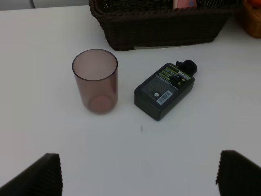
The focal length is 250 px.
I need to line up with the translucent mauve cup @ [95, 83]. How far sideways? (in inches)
left: 2.2
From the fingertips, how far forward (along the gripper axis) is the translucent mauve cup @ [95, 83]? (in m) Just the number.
0.240
